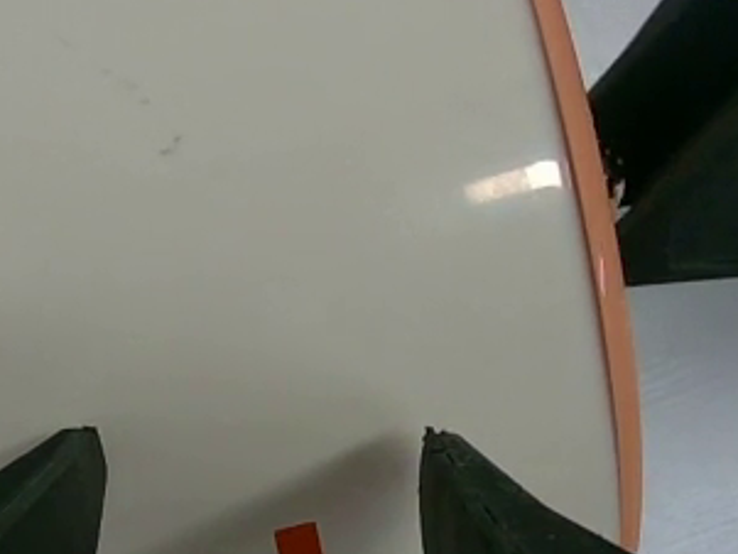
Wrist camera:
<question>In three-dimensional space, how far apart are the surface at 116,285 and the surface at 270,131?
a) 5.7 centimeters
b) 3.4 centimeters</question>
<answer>b</answer>
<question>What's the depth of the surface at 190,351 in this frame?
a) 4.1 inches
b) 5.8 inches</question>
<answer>b</answer>
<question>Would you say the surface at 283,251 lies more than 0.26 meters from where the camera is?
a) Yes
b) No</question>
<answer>b</answer>
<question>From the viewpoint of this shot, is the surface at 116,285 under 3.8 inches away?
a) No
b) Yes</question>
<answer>a</answer>
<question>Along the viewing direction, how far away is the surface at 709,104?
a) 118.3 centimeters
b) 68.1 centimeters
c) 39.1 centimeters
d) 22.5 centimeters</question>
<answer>d</answer>
